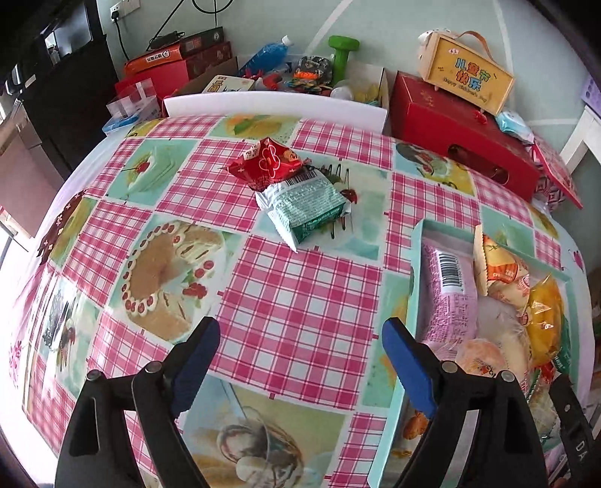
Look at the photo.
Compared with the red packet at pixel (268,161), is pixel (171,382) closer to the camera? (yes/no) Yes.
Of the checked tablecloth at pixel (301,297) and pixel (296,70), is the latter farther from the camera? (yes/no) Yes.
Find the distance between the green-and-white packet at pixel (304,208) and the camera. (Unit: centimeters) 19.3 centimeters.
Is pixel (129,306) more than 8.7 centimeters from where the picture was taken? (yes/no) Yes.
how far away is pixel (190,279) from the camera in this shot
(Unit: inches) 7.4 inches.
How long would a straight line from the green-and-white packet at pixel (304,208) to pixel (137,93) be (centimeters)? 62.1 centimeters.
